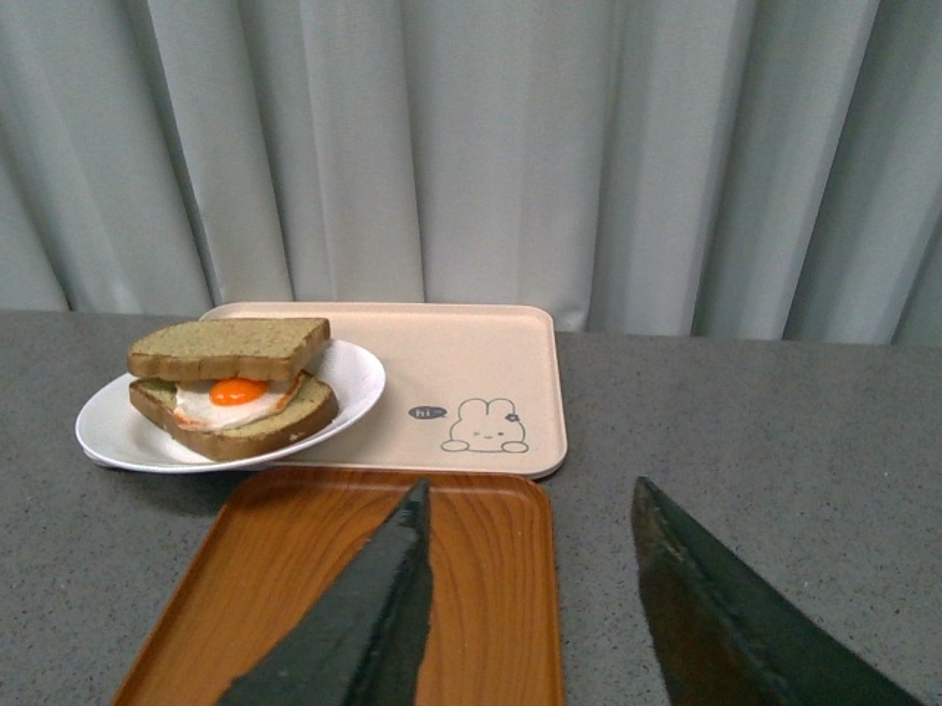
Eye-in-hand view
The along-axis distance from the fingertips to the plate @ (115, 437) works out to 0.281m.
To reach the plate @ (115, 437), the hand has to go left.
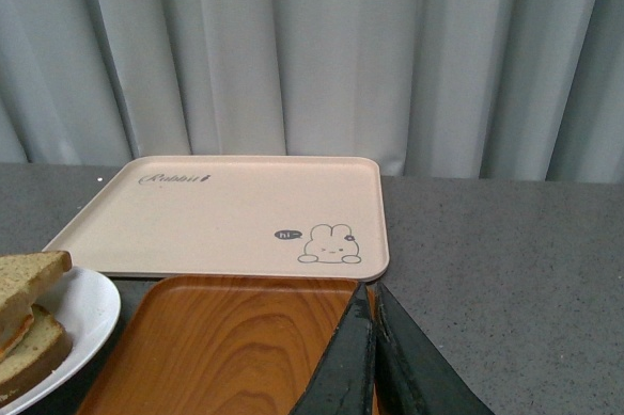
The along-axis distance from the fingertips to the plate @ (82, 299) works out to 0.206m.
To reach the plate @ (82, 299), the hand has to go left.
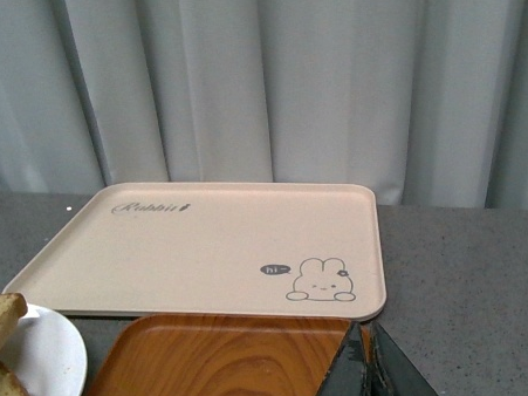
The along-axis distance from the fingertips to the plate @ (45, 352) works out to 0.197m.
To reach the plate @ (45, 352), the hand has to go left.
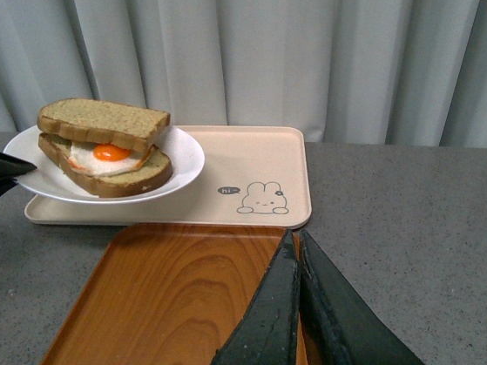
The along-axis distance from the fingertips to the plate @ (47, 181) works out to 0.241m.
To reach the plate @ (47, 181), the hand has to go left.
